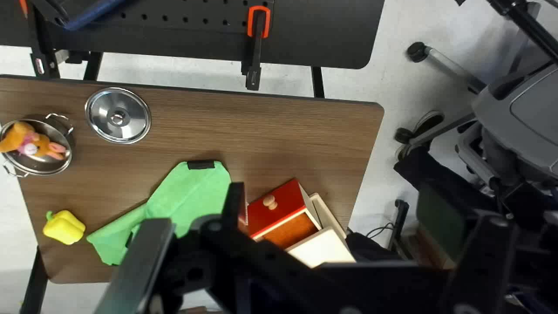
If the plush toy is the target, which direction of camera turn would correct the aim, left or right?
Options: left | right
left
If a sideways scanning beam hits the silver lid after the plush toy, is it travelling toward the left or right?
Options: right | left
right
